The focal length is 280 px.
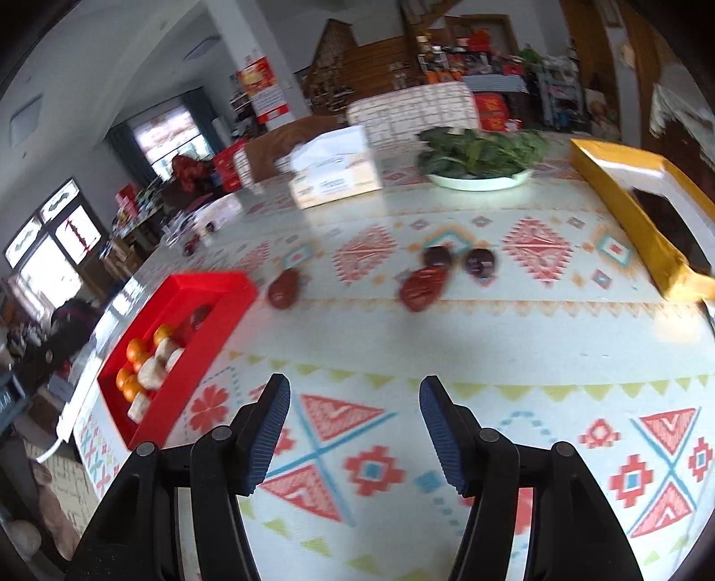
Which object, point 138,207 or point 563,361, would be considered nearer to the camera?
point 563,361

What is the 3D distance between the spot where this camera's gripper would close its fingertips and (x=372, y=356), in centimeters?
7.3

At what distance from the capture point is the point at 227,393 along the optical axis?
0.735 ft

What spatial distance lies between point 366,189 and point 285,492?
1.300 ft

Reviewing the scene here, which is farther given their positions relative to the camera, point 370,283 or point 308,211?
point 308,211

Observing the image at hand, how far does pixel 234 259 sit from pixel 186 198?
355.6 centimetres

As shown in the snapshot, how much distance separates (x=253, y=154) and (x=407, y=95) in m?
0.612

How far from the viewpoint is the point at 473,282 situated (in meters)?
0.213

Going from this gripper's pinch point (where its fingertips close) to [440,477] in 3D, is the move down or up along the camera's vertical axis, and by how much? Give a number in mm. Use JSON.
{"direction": "down", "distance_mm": 58}

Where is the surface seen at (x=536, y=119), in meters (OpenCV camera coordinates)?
(2.451, -2.531, 2.385)

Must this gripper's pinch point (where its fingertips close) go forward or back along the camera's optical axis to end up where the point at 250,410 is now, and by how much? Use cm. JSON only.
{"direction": "back", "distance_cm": 4.2}

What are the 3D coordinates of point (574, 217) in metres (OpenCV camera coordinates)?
(0.245, -0.101, 0.219)

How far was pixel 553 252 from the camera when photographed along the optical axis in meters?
0.201

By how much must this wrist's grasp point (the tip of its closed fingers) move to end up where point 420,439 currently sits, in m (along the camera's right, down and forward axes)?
(0.039, 0.042, 0.018)

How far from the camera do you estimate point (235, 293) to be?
281 millimetres

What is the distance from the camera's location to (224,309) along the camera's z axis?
0.269 metres

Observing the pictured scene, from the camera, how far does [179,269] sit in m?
0.505

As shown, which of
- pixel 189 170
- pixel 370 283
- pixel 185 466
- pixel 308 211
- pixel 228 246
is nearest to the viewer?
pixel 185 466

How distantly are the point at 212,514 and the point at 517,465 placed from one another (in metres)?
0.078

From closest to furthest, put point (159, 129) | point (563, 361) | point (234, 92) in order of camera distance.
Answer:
point (563, 361) → point (159, 129) → point (234, 92)

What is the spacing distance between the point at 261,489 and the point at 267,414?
116 millimetres

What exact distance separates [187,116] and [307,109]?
4660 mm

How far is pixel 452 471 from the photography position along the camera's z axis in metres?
0.067

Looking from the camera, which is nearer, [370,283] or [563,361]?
[563,361]

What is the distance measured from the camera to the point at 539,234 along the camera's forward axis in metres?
0.221

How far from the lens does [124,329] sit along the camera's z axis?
442 mm

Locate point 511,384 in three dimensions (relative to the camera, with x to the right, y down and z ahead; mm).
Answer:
(100, 48, 148)
